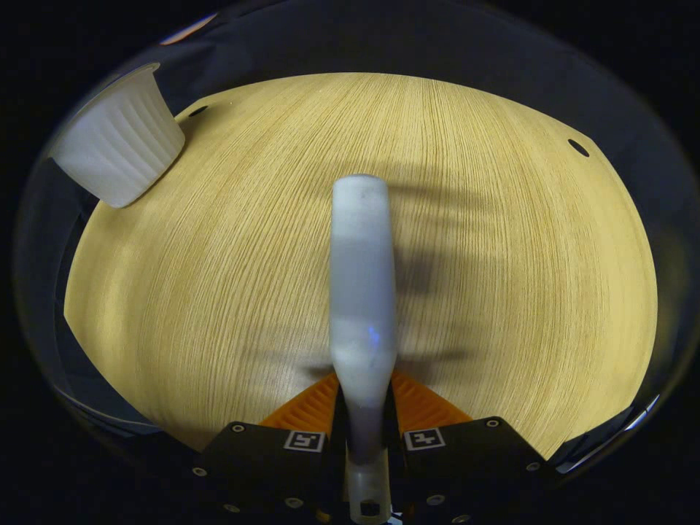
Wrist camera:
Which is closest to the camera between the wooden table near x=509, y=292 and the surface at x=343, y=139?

The wooden table near x=509, y=292 is the nearer one.

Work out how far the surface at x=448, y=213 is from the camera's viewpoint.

Looks like 158 millimetres.

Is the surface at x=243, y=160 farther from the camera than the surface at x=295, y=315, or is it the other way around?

It's the surface at x=243, y=160.

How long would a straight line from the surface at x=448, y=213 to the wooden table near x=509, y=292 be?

Just about 79 millimetres.

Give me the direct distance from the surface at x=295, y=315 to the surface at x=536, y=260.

approx 186 millimetres

